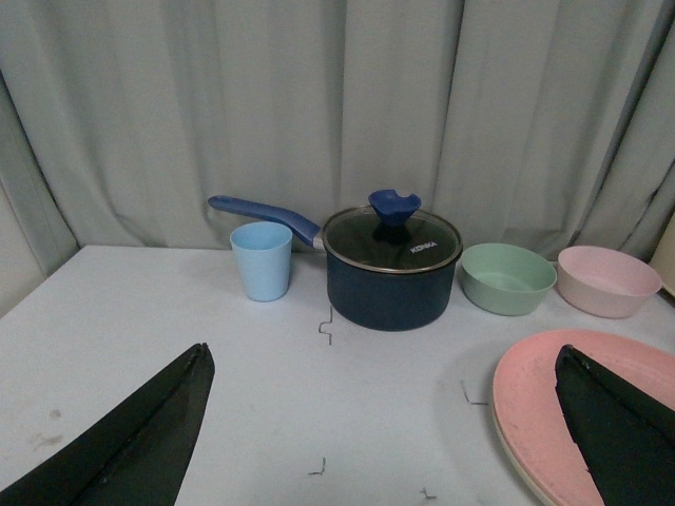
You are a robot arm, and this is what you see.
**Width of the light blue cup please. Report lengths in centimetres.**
I'd estimate 6.4cm.

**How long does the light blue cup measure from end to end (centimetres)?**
I make the light blue cup about 10.4cm.

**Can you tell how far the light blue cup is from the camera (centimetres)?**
It's about 56.1cm away.

